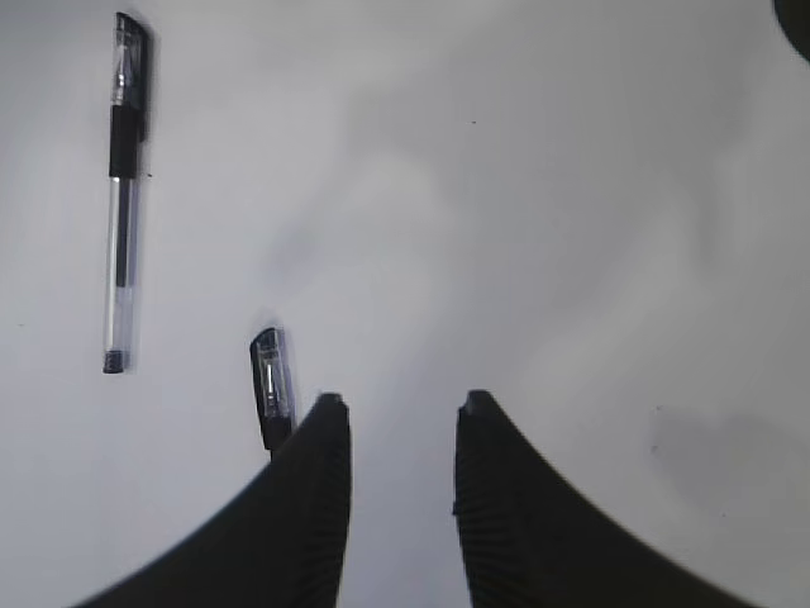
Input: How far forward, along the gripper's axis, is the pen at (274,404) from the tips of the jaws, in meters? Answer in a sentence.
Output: The pen at (274,404) is 0.122 meters ahead.
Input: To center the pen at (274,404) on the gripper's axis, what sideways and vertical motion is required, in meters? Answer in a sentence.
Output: It's 0.053 meters to the left and 0.086 meters down in the gripper's frame.
